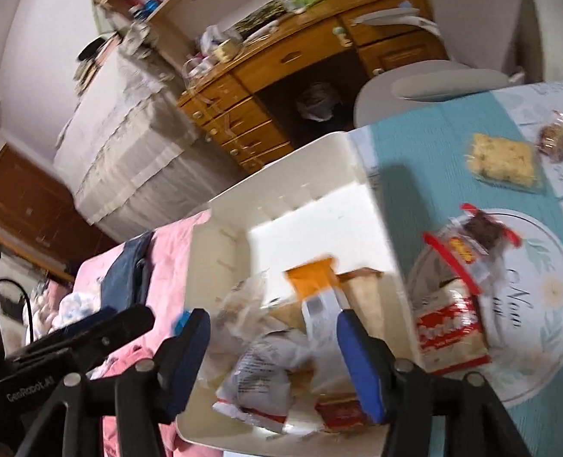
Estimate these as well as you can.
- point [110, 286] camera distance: 82.4 cm
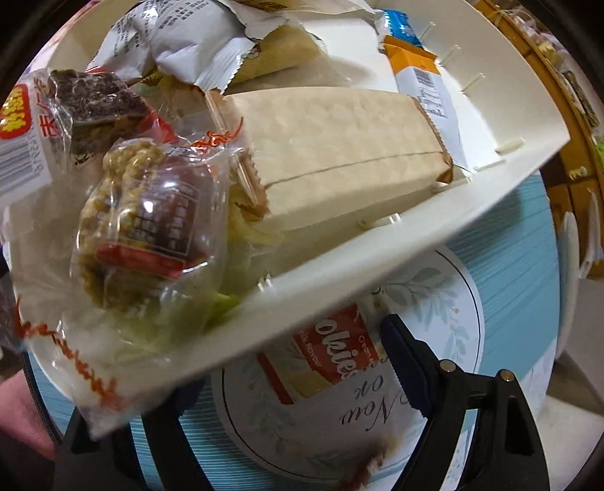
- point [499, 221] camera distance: 12.0 cm
